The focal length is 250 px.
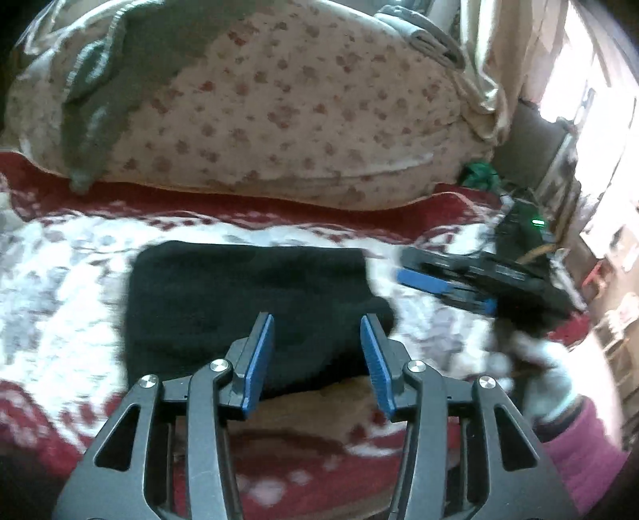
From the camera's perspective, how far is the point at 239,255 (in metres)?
0.217

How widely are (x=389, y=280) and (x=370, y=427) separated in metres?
0.222

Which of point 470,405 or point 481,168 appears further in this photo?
point 481,168

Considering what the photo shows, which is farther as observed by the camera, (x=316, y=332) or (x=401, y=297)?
(x=401, y=297)

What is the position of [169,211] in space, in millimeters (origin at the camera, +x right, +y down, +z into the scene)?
(-249, -85, 356)

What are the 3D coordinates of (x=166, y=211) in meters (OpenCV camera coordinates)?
(-0.255, -0.086, 0.355)

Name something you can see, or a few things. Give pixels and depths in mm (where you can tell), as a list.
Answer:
- black pants [239,304]: 193 mm
- grey-green towel [100,79]

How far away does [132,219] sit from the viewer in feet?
1.006

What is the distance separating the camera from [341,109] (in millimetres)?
502

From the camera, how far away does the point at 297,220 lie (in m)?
0.440

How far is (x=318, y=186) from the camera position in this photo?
510 mm

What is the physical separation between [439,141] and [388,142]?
19.2cm

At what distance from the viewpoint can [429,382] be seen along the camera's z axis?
0.068 m

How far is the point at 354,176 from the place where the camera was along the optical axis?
0.526 meters

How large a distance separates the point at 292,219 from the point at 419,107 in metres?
0.499

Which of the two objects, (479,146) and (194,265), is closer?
(194,265)

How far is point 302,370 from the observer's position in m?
0.171

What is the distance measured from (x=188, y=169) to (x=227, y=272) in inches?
12.85
